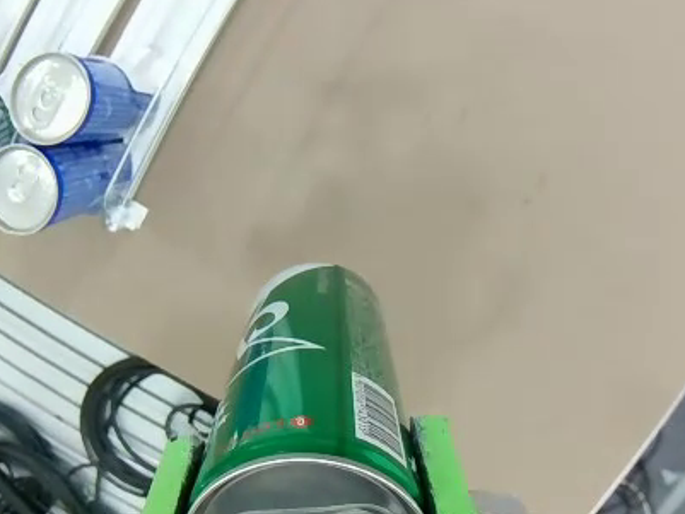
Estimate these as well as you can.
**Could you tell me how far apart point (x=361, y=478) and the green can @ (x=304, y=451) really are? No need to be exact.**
That's roughly 1 cm.

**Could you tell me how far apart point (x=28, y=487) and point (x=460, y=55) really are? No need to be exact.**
That's roughly 66 cm.

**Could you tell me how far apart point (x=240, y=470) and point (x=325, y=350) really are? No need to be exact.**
That's roughly 5 cm.

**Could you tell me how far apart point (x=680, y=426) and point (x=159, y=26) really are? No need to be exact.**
That's roughly 160 cm.

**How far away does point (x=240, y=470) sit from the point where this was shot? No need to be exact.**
Around 10 cm.

